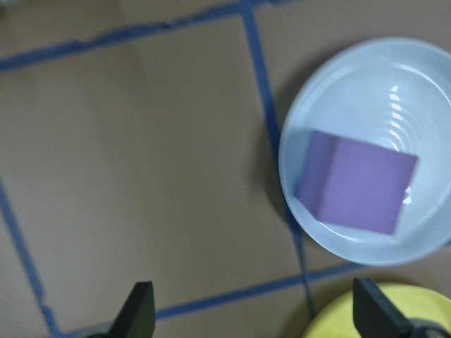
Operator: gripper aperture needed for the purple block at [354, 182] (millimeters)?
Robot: 78 millimeters
